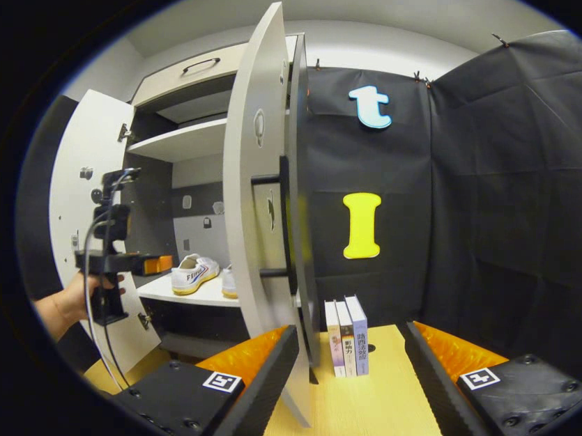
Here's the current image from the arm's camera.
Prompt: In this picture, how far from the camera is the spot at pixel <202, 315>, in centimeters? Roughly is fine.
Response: 78 centimeters from the camera.

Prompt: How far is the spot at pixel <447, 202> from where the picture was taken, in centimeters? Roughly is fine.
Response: That's 81 centimeters.

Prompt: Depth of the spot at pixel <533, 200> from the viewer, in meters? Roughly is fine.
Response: The camera is 0.37 meters from the spot at pixel <533, 200>.

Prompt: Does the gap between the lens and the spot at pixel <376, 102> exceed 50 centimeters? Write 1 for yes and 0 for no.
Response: 1

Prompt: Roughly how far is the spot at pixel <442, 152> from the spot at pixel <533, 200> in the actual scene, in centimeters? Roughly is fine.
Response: I'd say 54 centimeters.

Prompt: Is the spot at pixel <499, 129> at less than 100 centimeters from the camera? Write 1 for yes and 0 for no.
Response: 1

